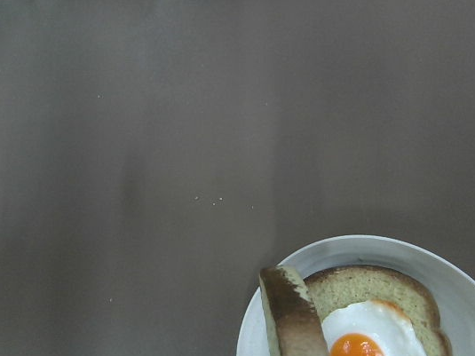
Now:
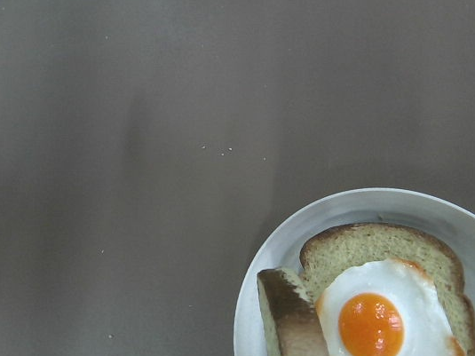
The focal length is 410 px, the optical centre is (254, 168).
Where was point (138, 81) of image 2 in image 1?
[130, 137]
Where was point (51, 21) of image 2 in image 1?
[45, 82]
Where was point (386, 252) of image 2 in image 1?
[367, 293]
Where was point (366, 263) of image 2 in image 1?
[350, 304]
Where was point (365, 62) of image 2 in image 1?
[335, 114]
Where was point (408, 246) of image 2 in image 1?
[386, 287]
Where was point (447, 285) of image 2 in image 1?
[423, 322]
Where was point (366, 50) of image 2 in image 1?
[335, 102]
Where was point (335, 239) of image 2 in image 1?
[320, 283]
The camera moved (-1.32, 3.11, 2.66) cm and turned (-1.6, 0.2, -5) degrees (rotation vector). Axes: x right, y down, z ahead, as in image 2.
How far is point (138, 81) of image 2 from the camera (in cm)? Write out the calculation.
Same point in image 1: (130, 137)
Lens distortion: small
Without the rotation = (130, 137) rotated by (1.6, -0.2, 5) degrees = (132, 115)
Parallax in y = 115 - 81 = 34 px
Pixels from centre = 115 - 168 = -53 px
Depth = (focal length * move down - pixels from centre * move ahead) / parallax = (410 * 3.11 - (-53) * 2.66) / 34 = (1275.1 - (-140.98)) / 34 = 1416.08 / 34 = 41.6 cm
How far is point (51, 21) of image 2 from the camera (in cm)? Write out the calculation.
Same point in image 1: (45, 82)
Lens distortion: small
Without the rotation = (45, 82) rotated by (1.6, -0.2, 5) degrees = (51, 52)
Parallax in y = 52 - 21 = 31 px
Pixels from centre = 52 - 168 = -116 px
Depth = (focal length * move down - pixels from centre * move ahead) / parallax = (410 * 3.11 - (-116) * 2.66) / 31 = (1275.1 - (-308.56)) / 31 = 1583.66 / 31 = 51.1 cm
